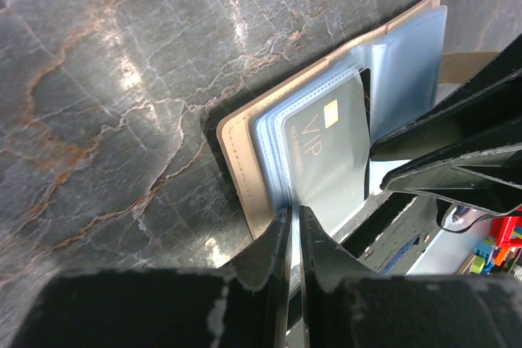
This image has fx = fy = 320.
**Question:** The tan cover near <233, 130> closer than 10 centimeters to the fingertips? Answer yes or no.
**Answer:** yes

